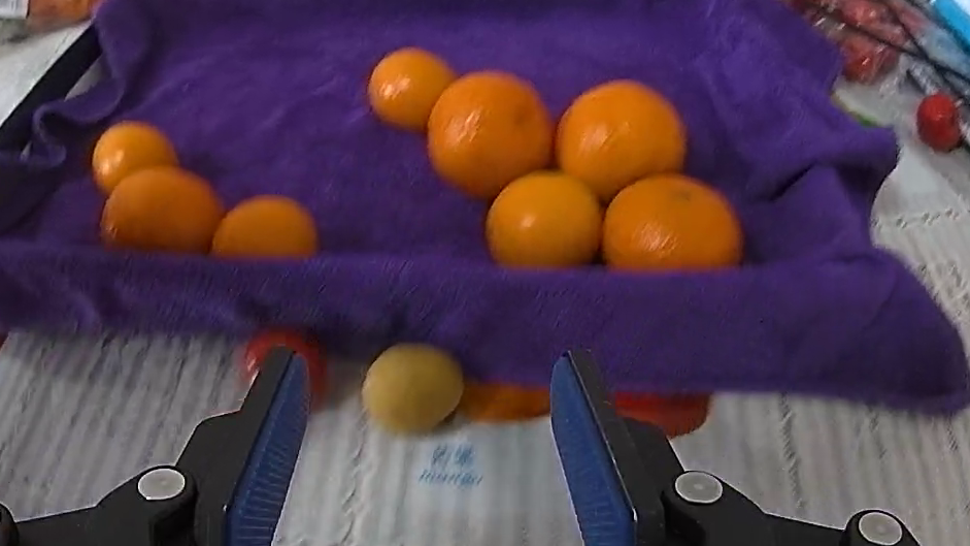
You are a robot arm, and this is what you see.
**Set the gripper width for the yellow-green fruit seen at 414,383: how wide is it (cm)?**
2.7 cm

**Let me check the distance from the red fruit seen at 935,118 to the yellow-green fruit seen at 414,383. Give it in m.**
0.268 m

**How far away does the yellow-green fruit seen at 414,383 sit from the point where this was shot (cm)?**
15.9 cm

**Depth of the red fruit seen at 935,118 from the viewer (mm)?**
228 mm

